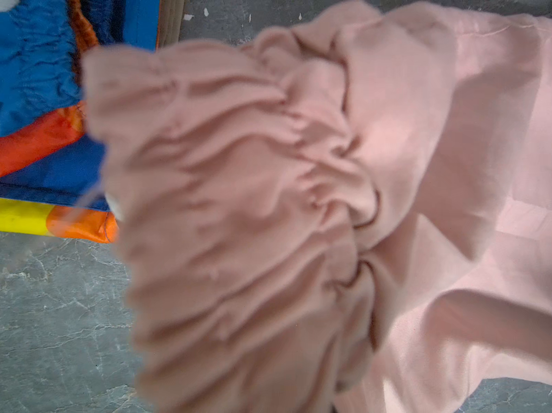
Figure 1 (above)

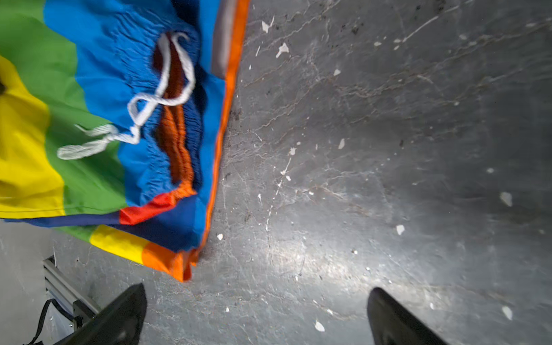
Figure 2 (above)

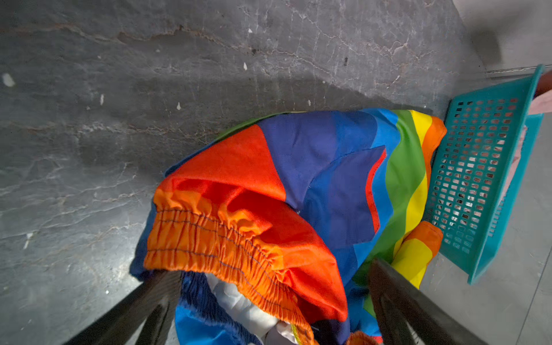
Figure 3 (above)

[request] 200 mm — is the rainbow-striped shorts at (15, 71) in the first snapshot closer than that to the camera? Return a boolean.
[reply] true
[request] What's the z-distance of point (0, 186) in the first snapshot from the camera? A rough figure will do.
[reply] 149 mm
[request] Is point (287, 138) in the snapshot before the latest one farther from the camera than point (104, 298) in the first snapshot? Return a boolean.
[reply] false
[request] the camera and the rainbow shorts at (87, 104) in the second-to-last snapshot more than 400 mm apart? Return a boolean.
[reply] false
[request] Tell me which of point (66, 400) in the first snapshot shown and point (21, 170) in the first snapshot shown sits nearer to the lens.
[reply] point (21, 170) in the first snapshot shown
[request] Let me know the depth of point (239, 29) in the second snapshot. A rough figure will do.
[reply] 183 mm
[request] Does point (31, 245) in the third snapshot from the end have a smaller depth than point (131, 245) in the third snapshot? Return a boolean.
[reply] false
